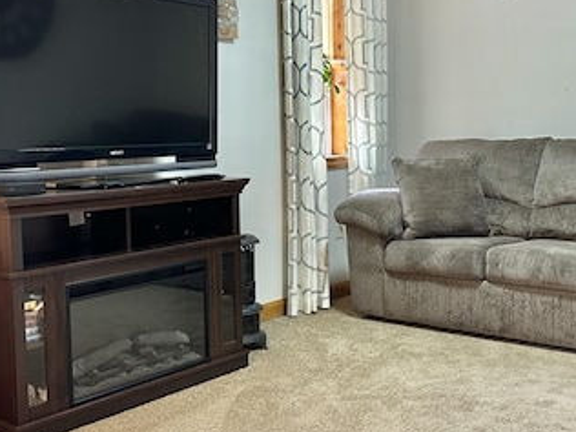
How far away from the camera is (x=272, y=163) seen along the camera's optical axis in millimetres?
4480

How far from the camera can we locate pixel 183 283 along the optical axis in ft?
11.2

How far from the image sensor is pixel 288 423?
9.59 ft

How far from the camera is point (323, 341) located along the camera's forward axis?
4.02 meters

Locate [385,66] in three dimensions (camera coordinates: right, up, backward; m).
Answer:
(0.62, 0.95, -5.17)

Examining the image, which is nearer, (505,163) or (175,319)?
(175,319)

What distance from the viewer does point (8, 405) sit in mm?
2839

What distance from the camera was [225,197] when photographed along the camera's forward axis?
11.7ft

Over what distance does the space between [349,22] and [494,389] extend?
2.54 metres

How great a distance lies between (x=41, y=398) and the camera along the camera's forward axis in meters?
2.90

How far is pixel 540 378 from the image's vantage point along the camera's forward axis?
336 cm

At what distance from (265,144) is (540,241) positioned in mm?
1530

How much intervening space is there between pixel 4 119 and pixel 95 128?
0.39 meters

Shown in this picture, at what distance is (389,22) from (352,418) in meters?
3.14

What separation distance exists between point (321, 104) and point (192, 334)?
170 cm

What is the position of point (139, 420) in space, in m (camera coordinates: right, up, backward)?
(-0.54, -0.74, -3.04)

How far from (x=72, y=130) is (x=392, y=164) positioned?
225cm

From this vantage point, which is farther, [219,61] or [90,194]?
[219,61]

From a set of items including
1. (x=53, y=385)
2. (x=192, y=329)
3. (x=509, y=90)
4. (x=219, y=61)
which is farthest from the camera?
(x=509, y=90)

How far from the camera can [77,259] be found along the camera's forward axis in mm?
2998

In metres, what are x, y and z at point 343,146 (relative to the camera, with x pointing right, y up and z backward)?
(0.35, 0.44, -5.13)

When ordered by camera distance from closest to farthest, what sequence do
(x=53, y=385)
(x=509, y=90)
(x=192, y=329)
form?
1. (x=53, y=385)
2. (x=192, y=329)
3. (x=509, y=90)

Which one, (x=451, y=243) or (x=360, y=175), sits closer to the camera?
(x=451, y=243)
